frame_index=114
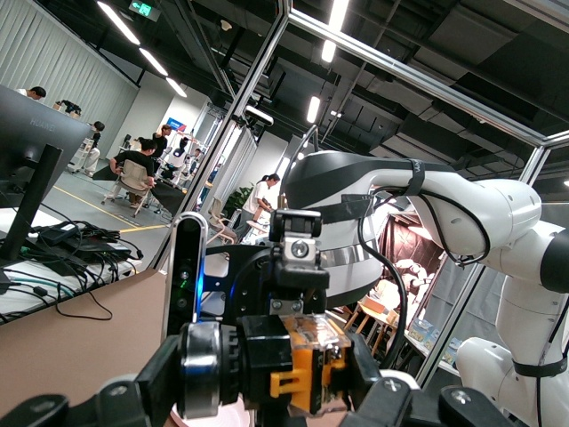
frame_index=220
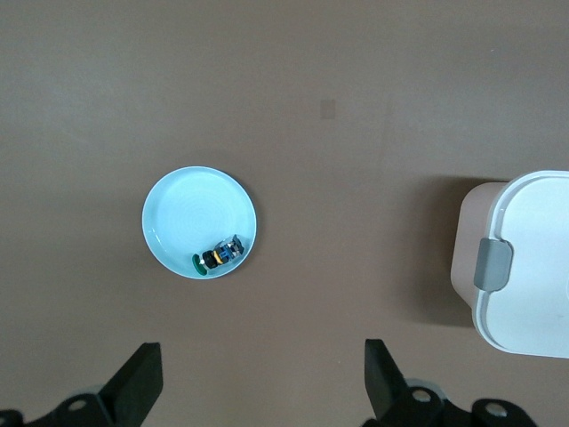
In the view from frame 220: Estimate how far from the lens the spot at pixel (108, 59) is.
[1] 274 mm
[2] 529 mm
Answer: [2] 529 mm
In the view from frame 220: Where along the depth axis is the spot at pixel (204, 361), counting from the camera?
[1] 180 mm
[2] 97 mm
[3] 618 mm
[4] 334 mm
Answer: [3] 618 mm
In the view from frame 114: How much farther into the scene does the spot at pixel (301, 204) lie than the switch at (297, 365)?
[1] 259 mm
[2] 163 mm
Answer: [1] 259 mm
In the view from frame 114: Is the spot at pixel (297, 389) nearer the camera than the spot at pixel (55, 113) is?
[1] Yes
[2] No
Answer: [1] Yes
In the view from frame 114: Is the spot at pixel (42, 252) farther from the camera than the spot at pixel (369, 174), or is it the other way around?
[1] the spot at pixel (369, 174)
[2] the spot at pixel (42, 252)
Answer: [2] the spot at pixel (42, 252)
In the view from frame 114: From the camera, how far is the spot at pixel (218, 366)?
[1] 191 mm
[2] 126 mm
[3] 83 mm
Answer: [2] 126 mm
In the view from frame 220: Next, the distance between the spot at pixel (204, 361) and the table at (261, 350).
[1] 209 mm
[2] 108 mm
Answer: [2] 108 mm
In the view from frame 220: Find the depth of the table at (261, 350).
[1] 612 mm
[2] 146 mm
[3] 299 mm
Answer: [1] 612 mm
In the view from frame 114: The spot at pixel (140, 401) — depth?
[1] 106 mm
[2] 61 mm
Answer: [1] 106 mm
